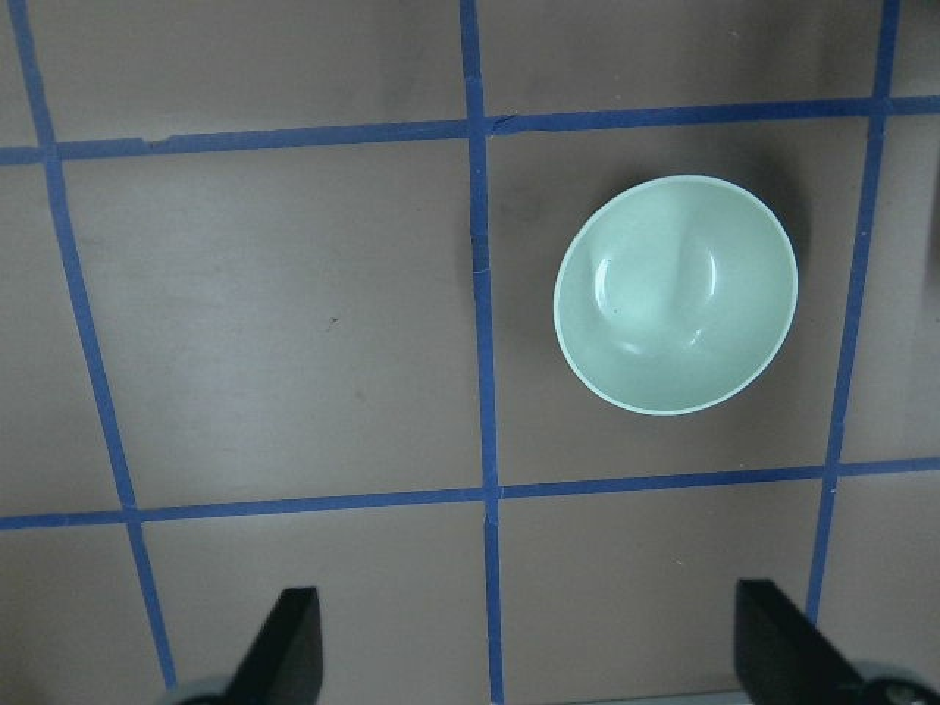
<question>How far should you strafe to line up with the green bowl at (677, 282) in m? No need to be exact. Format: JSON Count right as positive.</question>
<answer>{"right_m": 0.11}</answer>
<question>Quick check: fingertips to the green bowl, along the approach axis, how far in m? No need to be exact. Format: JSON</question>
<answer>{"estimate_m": 0.27}</answer>
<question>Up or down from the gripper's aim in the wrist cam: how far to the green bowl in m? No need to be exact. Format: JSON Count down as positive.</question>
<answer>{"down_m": -0.07}</answer>
